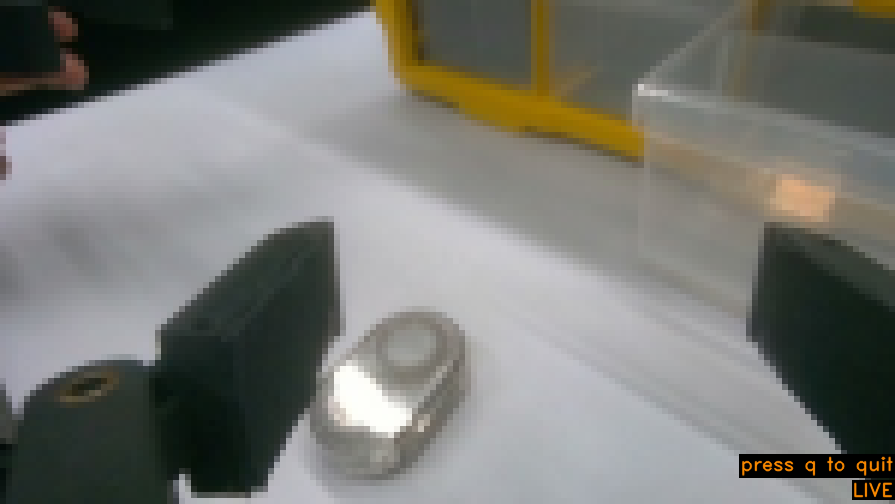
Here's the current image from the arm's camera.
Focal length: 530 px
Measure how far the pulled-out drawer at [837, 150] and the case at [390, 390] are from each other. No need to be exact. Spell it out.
six inches
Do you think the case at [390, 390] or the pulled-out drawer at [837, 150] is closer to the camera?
the pulled-out drawer
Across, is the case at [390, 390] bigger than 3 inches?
no
